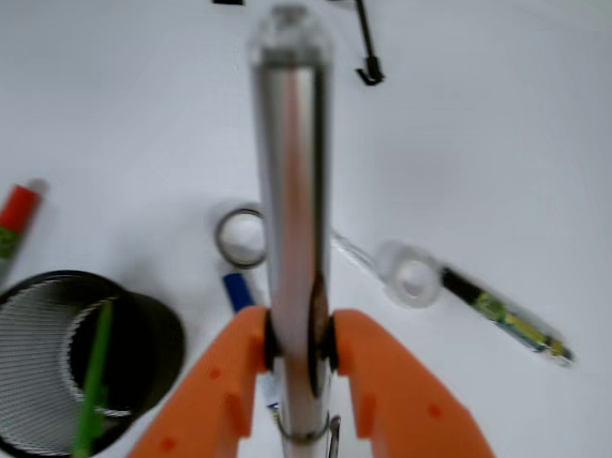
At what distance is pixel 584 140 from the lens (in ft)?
1.30

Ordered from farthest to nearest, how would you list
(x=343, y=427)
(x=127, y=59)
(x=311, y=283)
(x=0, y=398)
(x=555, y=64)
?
1. (x=555, y=64)
2. (x=127, y=59)
3. (x=343, y=427)
4. (x=0, y=398)
5. (x=311, y=283)

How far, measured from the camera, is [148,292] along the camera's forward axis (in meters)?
0.29

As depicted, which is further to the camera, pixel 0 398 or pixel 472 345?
pixel 472 345

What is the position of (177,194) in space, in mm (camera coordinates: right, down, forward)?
(-110, -30, 316)

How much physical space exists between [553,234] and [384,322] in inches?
7.89

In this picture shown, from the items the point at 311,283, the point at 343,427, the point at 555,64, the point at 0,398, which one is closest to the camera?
the point at 311,283

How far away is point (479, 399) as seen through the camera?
306 mm

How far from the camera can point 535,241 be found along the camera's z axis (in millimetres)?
354

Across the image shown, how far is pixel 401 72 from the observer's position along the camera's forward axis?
1.258 ft

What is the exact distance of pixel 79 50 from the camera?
1.095ft

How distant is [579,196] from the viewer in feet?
1.23

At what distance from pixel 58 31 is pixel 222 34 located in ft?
0.47

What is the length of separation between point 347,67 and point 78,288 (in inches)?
12.17

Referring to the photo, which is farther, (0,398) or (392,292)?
(392,292)

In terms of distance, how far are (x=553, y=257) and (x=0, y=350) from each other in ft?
1.42

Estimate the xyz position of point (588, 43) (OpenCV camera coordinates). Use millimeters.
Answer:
(352, -232, 437)

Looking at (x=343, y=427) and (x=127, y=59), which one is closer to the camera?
(x=343, y=427)

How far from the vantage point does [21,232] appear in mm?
288

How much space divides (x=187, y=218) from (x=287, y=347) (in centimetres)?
23.9

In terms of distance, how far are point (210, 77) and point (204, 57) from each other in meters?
0.02

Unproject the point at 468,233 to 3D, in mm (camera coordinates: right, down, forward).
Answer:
(157, 5, 346)

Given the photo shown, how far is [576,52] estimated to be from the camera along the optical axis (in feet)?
1.41
